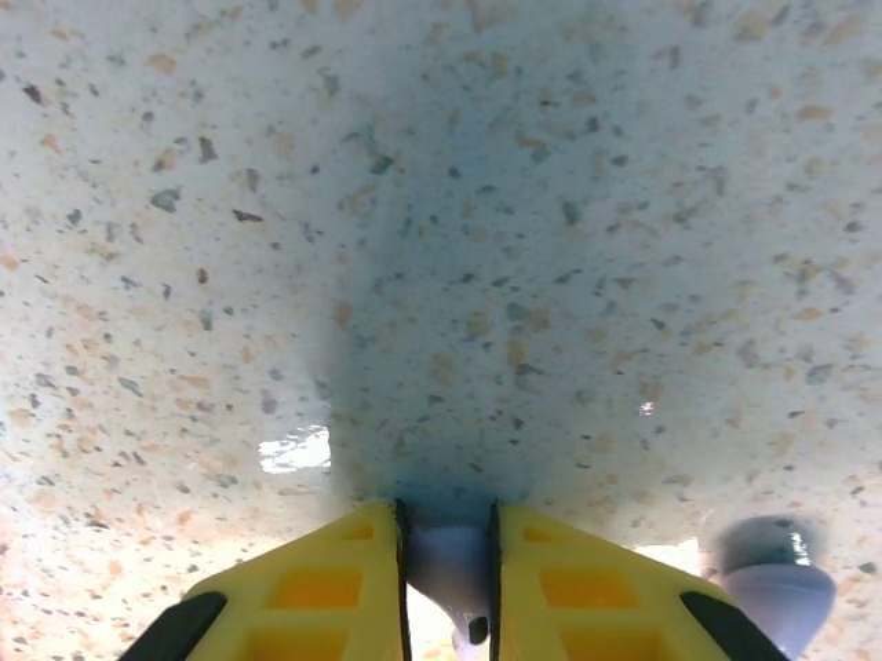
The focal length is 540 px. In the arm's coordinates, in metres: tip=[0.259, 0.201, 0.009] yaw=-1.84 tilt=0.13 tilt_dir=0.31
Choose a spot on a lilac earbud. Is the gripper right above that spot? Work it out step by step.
Lilac earbud: pixel (448, 569)
Where the gripper would land: (451, 536)
Offset right in the image: about 0.000 m
Offset up in the image: about 0.002 m
Image right, in the arm's axes = (cos(yaw), sin(yaw)) = (cos(-1.84), sin(-1.84)) = (-0.266, -0.964)
Image up, in the arm's axes = (-sin(yaw), cos(yaw)) = (0.964, -0.266)
Move = offset right * image right + offset up * image up = 0.000 * (-0.266, -0.964) + 0.002 * (0.964, -0.266) = (0.002, -0.001) m
Target = tip + move = (0.259, 0.201) + (0.002, -0.001) = (0.261, 0.200) m
Length of the move = sqrt(0.002^2 + (-0.001)^2) = 0.002 m
Lined up (within 0.02 m)? 0.002 < 0.02, so yes
